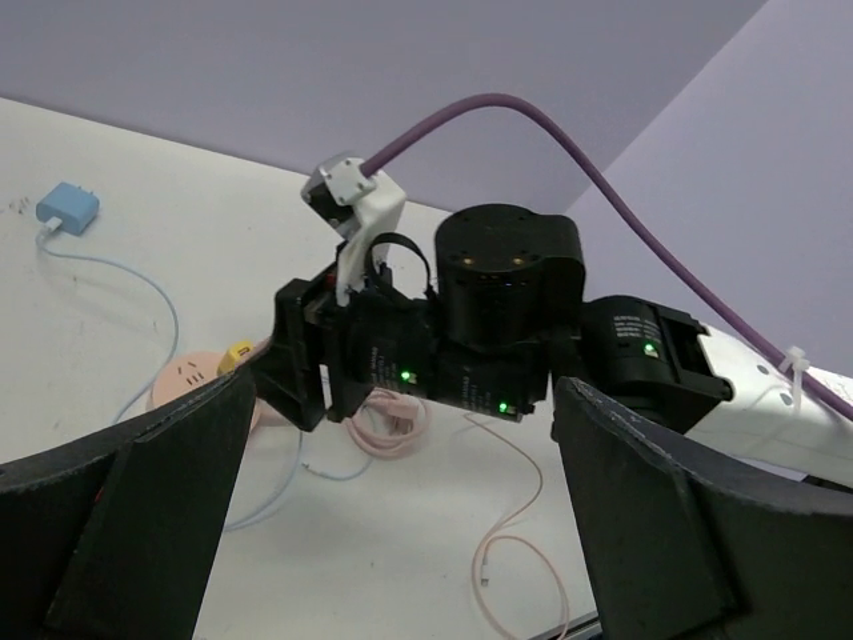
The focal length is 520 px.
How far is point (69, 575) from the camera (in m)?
0.07
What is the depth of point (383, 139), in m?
0.82
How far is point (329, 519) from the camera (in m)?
0.52
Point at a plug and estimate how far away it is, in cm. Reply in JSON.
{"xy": [72, 206], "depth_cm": 54.3}
